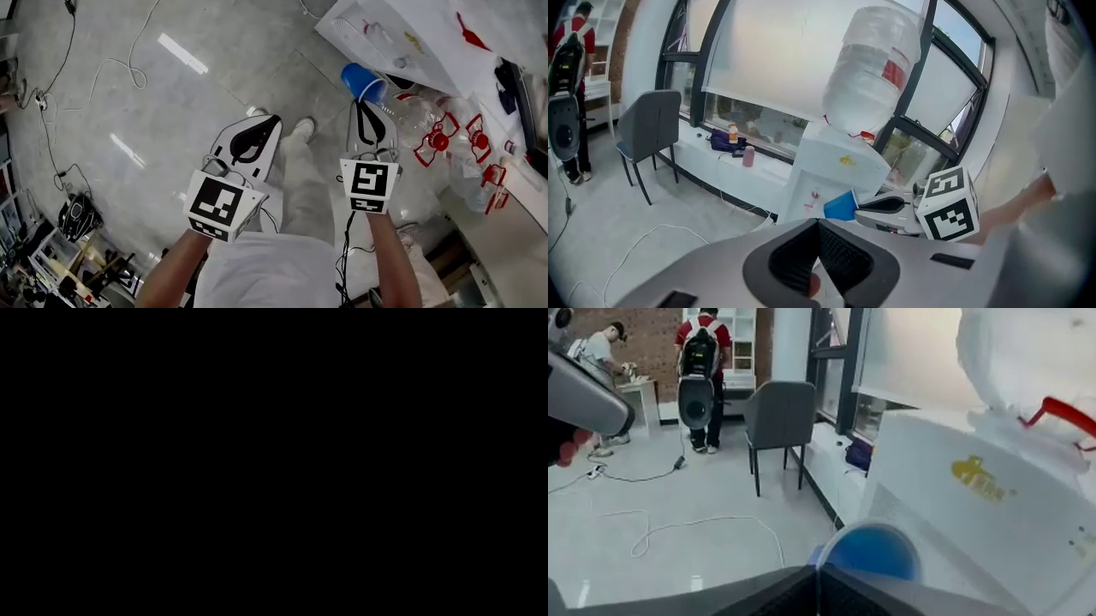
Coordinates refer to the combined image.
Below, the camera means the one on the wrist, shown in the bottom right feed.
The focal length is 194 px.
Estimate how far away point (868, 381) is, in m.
1.317
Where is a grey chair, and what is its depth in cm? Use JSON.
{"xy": [774, 415], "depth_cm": 102.4}
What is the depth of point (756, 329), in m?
2.390
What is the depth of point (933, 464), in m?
0.181
